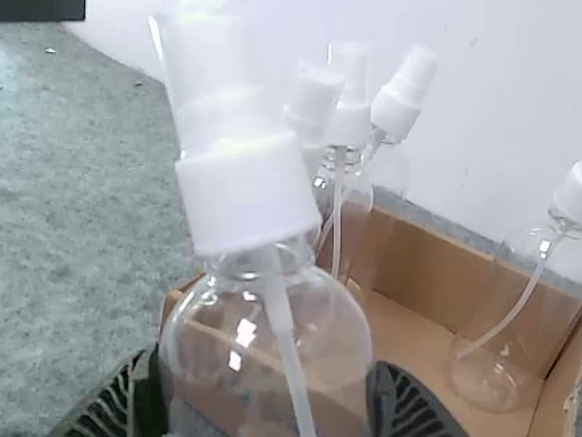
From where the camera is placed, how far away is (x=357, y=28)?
21.58 inches

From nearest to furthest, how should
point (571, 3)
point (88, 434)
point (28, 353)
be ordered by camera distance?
point (88, 434)
point (28, 353)
point (571, 3)

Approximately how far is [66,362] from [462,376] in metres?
0.227

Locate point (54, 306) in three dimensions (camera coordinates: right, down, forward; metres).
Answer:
(-0.130, 0.048, 0.327)

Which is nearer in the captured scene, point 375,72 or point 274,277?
point 274,277

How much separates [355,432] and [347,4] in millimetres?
487

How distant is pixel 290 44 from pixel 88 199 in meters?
0.268

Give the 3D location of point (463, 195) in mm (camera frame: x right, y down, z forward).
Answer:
(154, -20, 541)

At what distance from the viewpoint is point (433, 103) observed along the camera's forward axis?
21.00 inches

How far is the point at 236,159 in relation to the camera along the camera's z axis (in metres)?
0.100

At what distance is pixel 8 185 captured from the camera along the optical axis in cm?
41.4

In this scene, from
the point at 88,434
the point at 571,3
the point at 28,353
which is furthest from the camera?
the point at 571,3

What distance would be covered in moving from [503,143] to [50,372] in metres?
0.391

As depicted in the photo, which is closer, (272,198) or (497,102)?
(272,198)

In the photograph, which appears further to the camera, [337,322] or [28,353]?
[28,353]

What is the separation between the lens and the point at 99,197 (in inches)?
16.94

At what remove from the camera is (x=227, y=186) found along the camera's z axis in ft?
0.331

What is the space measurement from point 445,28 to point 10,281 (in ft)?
1.249

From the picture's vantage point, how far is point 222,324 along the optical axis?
0.375 ft

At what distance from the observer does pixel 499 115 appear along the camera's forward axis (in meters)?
0.503

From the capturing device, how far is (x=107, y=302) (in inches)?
13.37

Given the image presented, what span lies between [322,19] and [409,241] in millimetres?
260

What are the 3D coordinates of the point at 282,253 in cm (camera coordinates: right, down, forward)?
(-0.2, 0.6, 11.1)
